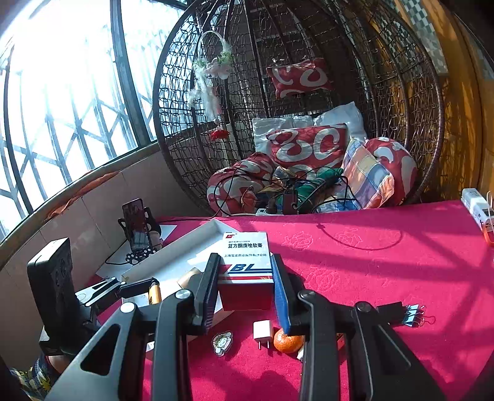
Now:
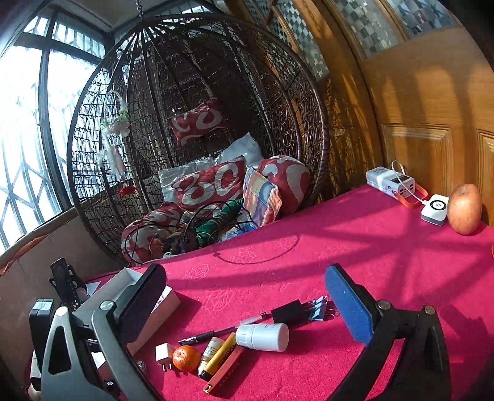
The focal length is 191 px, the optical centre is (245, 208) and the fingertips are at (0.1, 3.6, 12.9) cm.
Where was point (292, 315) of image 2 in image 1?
[393, 315]
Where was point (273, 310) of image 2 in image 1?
[379, 306]
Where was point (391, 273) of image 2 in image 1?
[462, 301]
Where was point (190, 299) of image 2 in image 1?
[292, 271]
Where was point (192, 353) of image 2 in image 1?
[299, 337]
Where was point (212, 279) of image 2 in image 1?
[317, 255]
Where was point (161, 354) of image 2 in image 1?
[261, 332]
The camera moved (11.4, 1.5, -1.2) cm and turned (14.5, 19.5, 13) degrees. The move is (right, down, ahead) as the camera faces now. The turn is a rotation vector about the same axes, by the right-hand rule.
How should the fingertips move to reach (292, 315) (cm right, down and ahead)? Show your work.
In image 1: (393, 315)
Lens distortion: too large to triangulate
Depth ≈ 20.3 cm
Right of the camera ≈ 5.8 cm
Down from the camera ≈ 13.1 cm
Offset = (right, down, depth) − fingertips = (5.8, 13.1, 20.3) − (0.1, 3.6, 12.9) = (5.7, 9.5, 7.4) cm
Between the fingers? no
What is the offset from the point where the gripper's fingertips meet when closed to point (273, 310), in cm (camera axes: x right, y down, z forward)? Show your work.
In image 1: (379, 306)
Lens distortion: too large to triangulate
Depth ≈ 22.1 cm
Right of the camera ≈ 3.6 cm
Down from the camera ≈ 13.3 cm
Offset = (right, down, depth) − fingertips = (3.6, 13.3, 22.1) − (0.1, 3.6, 12.9) = (3.5, 9.7, 9.2) cm
Between the fingers? no
